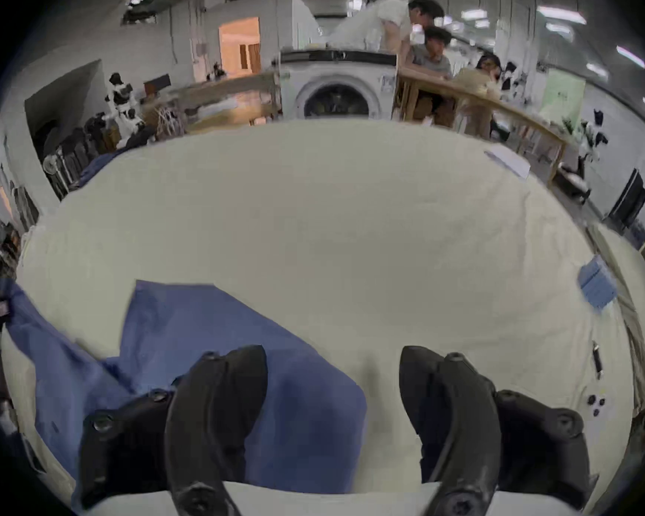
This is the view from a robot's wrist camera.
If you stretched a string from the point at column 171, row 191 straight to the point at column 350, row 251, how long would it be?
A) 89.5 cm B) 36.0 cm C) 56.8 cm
B
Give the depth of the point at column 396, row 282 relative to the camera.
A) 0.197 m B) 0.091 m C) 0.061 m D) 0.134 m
A
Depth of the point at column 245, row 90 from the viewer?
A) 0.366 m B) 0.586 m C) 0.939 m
C
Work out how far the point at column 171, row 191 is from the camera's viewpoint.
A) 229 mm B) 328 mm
B
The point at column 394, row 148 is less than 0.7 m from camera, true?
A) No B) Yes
B
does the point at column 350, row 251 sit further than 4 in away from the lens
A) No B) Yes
B
